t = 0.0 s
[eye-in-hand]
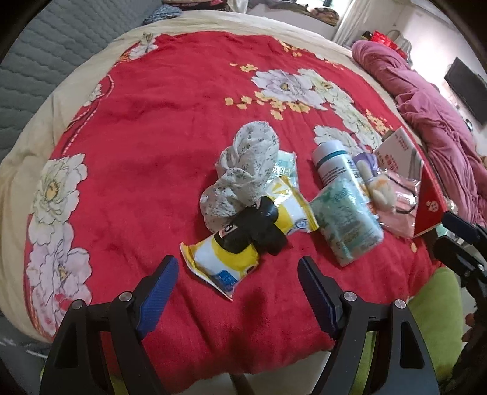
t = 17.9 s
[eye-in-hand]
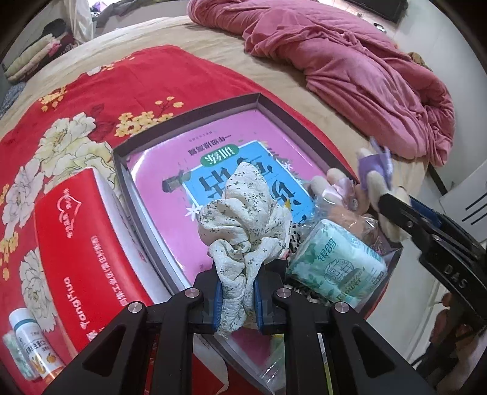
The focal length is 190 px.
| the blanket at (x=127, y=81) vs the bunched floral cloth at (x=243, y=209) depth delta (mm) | 183 |
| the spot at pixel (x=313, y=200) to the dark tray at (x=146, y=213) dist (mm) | 187 |
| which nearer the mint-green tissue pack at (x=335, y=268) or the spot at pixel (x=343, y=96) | mint-green tissue pack at (x=335, y=268) |
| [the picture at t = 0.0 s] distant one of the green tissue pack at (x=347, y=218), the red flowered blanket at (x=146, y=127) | red flowered blanket |
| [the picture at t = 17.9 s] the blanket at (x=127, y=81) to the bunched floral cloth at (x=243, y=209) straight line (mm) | 409 |
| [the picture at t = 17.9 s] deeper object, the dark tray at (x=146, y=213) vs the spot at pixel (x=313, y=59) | spot at pixel (x=313, y=59) |
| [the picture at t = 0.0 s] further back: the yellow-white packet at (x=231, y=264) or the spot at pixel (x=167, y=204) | spot at pixel (x=167, y=204) |
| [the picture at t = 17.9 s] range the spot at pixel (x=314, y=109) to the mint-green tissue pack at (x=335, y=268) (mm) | 312 |
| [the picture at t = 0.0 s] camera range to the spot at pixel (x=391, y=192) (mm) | 166 |
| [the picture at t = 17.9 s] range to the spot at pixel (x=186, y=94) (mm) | 275 |
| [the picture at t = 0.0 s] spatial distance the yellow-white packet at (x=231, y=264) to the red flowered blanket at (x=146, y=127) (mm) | 196 |
